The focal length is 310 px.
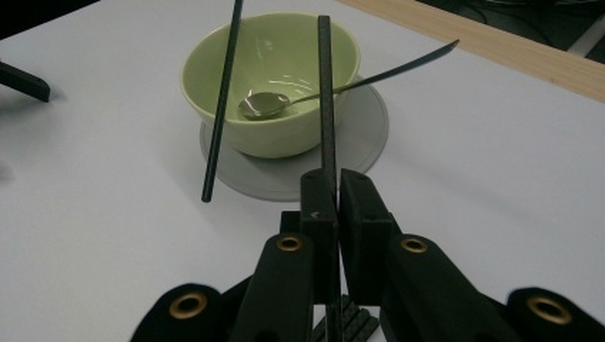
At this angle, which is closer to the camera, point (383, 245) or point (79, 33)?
point (383, 245)

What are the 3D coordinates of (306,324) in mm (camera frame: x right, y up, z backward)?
(1, -24, -49)

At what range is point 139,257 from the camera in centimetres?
21.0

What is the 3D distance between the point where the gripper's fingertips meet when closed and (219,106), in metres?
0.100

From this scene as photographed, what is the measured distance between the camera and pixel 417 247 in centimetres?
6.9

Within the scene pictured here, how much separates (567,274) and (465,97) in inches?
6.17

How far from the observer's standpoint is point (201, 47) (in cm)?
23.0

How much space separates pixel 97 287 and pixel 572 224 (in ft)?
1.025

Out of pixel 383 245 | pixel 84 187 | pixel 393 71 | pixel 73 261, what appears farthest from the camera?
pixel 84 187

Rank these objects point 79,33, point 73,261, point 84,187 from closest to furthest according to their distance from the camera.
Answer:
point 73,261 → point 84,187 → point 79,33

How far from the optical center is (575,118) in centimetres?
25.2

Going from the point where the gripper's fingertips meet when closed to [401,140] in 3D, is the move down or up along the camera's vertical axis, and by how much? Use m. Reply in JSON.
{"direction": "up", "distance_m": 0.031}

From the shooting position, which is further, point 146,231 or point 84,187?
point 84,187

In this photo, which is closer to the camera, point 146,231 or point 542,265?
point 542,265

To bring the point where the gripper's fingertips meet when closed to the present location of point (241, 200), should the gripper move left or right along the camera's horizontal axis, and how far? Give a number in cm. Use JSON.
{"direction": "left", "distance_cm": 5.3}

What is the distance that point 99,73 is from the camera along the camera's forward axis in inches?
13.21

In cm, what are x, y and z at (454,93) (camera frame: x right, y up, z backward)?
(13.8, 7.0, -27.9)

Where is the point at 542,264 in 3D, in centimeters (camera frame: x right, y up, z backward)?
(14.7, -5.7, -18.8)

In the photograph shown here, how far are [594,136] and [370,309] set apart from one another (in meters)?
0.226

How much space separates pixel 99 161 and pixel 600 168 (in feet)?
1.279

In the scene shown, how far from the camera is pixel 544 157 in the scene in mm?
233

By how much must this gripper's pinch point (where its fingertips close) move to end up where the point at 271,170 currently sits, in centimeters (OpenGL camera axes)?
(-3.2, 0.7, -12.5)

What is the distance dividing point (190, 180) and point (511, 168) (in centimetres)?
24.4

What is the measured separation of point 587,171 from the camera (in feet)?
0.731

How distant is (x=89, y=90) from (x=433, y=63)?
351mm

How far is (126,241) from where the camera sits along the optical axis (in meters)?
0.217

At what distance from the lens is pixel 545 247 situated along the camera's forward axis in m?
0.194
